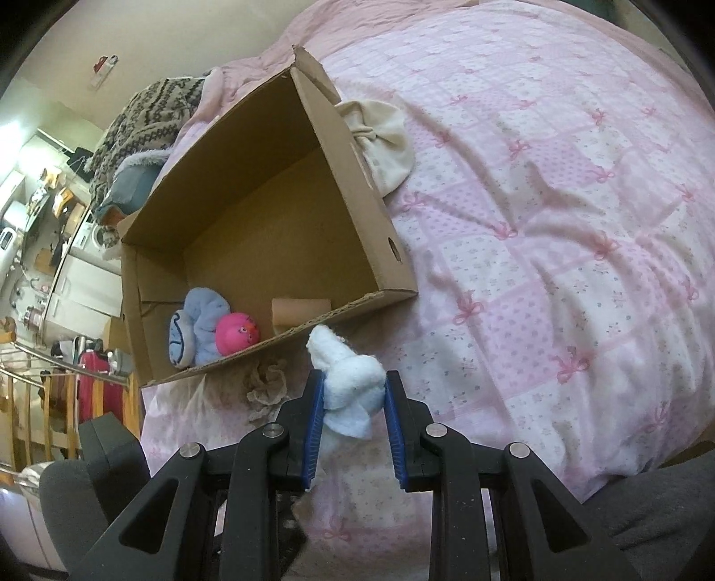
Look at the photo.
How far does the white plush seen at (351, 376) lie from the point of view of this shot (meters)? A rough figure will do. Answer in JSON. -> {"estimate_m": 0.10}
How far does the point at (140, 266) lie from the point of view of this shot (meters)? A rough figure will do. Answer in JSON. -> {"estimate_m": 0.26}
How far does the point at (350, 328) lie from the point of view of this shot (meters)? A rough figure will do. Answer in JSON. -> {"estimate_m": 0.22}
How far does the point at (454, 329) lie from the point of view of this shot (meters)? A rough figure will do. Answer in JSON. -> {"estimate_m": 0.17}
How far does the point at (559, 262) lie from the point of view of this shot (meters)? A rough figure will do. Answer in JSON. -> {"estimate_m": 0.15}
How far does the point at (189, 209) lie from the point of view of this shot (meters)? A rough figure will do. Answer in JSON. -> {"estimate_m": 0.25}
